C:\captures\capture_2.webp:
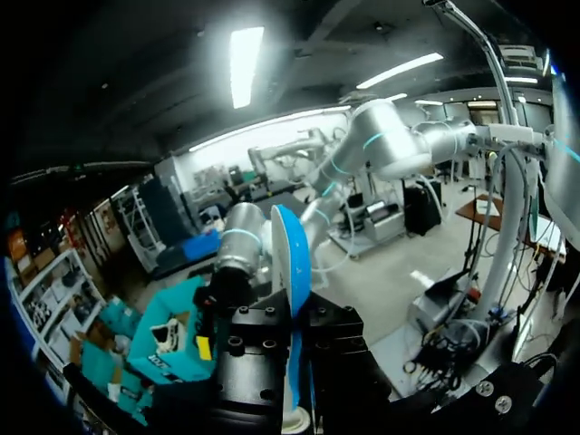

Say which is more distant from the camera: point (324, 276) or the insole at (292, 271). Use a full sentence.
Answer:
Of point (324, 276) and the insole at (292, 271), the more distant from the viewpoint is point (324, 276).
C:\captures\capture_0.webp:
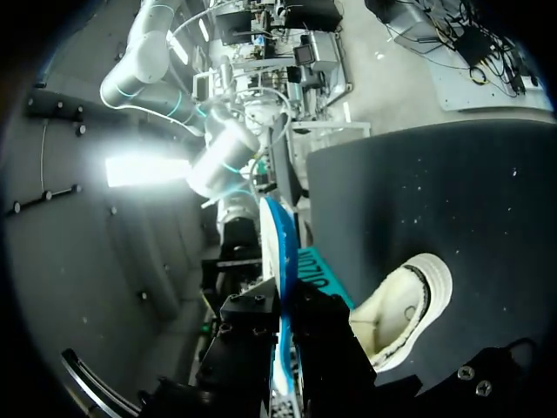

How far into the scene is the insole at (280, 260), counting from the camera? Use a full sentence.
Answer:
From the lens, the insole at (280, 260) is about 0.09 m away.
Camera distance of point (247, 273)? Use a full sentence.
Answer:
Seen from the camera, point (247, 273) lies at a depth of 0.27 m.
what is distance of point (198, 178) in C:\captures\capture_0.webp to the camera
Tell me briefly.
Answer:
The depth of point (198, 178) in C:\captures\capture_0.webp is 0.36 m.
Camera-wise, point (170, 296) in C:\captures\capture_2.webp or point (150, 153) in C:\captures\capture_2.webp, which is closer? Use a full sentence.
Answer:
Comparing point (170, 296) in C:\captures\capture_2.webp and point (150, 153) in C:\captures\capture_2.webp, the smaller distance from the camera belongs to point (170, 296) in C:\captures\capture_2.webp.
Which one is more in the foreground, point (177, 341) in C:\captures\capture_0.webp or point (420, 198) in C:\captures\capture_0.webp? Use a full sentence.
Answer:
The nearer to the camera, of point (177, 341) in C:\captures\capture_0.webp and point (420, 198) in C:\captures\capture_0.webp, is point (420, 198) in C:\captures\capture_0.webp.
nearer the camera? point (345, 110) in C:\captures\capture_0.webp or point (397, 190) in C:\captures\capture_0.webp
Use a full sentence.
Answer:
Between point (345, 110) in C:\captures\capture_0.webp and point (397, 190) in C:\captures\capture_0.webp, the one closer to the camera is point (397, 190) in C:\captures\capture_0.webp.
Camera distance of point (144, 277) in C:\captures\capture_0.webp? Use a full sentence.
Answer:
The photo places point (144, 277) in C:\captures\capture_0.webp at a depth of 2.29 m.
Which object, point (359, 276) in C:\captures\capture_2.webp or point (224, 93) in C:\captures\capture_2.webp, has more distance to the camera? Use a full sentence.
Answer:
Comparing point (224, 93) in C:\captures\capture_2.webp and point (359, 276) in C:\captures\capture_2.webp, the more distant object is point (224, 93) in C:\captures\capture_2.webp.
